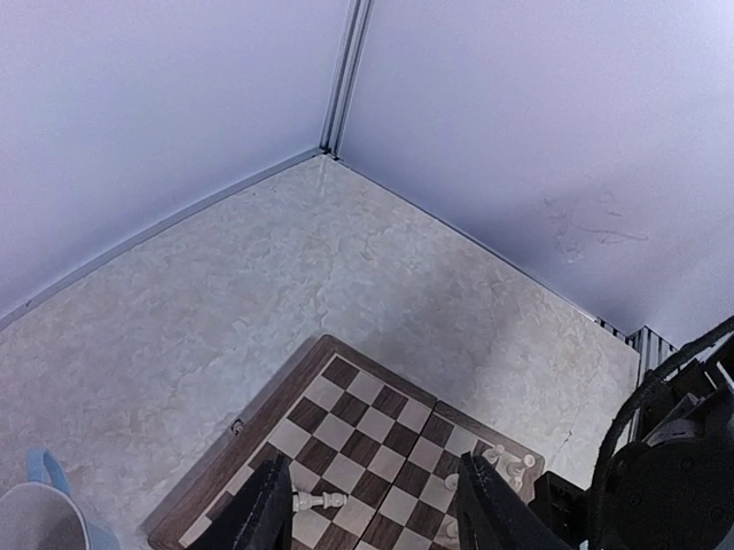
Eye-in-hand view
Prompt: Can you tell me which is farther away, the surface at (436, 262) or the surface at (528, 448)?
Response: surface at (436, 262)

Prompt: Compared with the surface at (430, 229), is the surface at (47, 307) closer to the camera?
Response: yes

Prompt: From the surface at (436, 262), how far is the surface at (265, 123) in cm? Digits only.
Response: 37.4

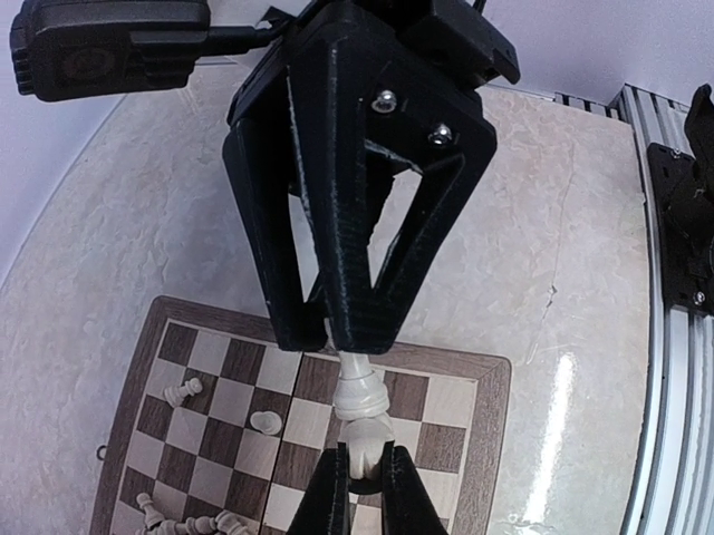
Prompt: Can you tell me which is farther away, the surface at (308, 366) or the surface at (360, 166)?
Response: surface at (308, 366)

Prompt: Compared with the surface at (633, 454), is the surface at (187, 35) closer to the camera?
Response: yes

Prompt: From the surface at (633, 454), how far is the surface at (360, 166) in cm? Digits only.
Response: 30.2

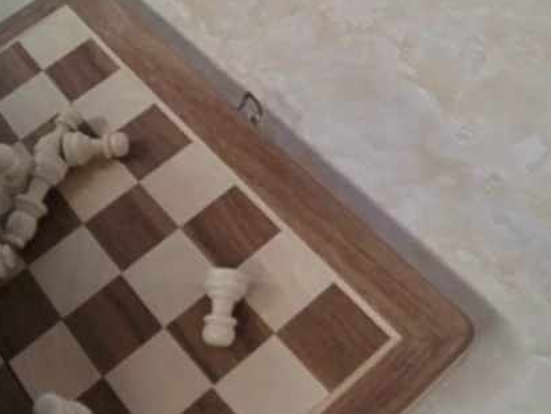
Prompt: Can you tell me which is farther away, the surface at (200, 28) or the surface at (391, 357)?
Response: surface at (200, 28)

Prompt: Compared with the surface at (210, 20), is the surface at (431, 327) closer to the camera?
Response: yes

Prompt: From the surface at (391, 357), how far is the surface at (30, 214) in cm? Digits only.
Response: 15.8

